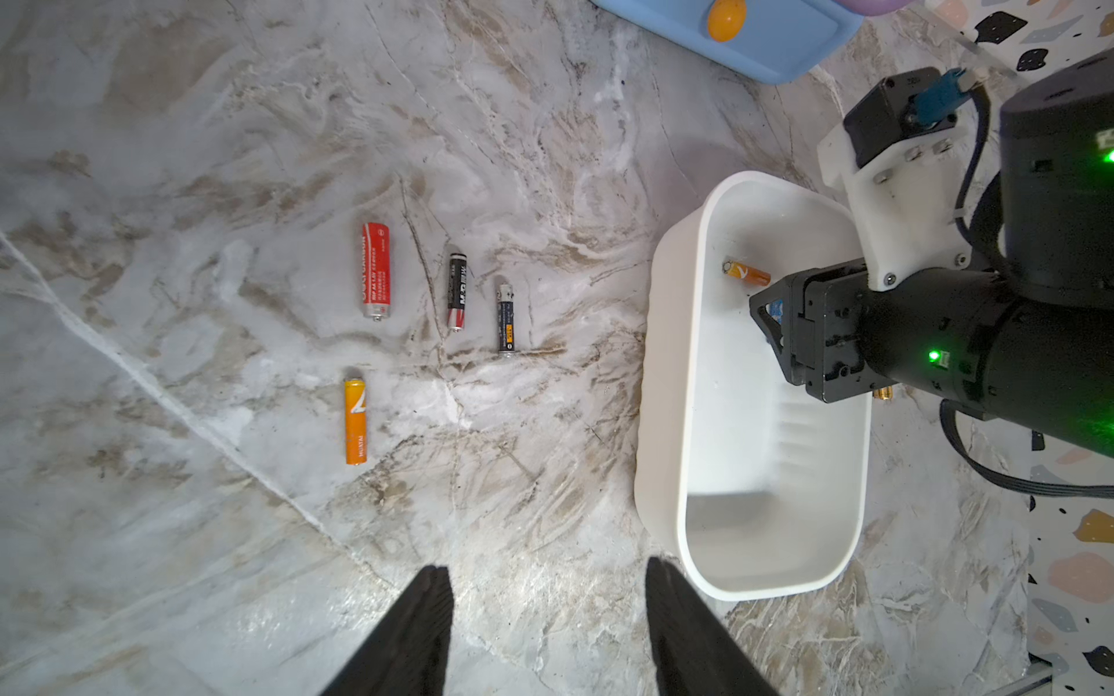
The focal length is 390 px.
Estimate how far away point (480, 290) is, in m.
0.244
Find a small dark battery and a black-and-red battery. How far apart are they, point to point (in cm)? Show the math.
Small dark battery: at (504, 319), depth ≈ 24.3 cm
Black-and-red battery: at (456, 291), depth ≈ 23.1 cm
Difference across the image ≈ 3.1 cm
Depth difference = 24.3 − 23.1 = 1.2 cm
Total distance = √(difference across the image² + depth difference²) = √(3.1² + 1.2²) = 3.3 cm
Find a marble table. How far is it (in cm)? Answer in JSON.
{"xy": [180, 543], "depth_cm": 18.9}
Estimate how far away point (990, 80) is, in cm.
47.6
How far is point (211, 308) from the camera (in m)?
0.195
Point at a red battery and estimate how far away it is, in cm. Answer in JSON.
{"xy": [376, 271], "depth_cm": 21.2}
